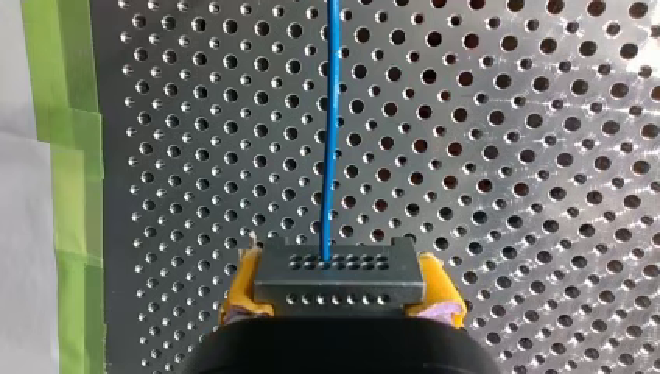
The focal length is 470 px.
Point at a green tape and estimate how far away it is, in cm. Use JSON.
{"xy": [56, 19], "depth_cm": 30.2}
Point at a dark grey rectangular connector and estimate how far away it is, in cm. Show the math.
Location: (369, 281)
Edge pixels: (256, 277), (422, 277)
Span in pixels = 422 - 256 = 166 px
True span ≈ 4.0 cm
Depth = focal length × true span / span in pixels = 470 × 4.0 / 166 = 11.3 cm
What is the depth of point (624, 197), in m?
0.267
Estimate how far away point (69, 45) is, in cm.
30.5
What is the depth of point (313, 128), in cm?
28.9
